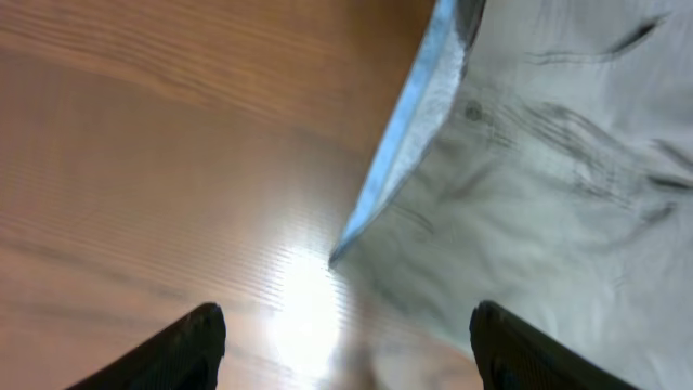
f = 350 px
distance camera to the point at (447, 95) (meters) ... 0.323
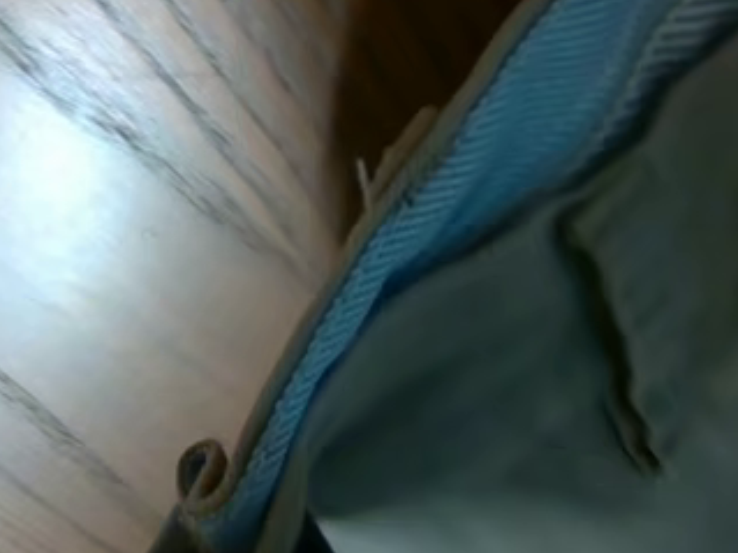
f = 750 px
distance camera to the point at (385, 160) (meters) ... 0.119
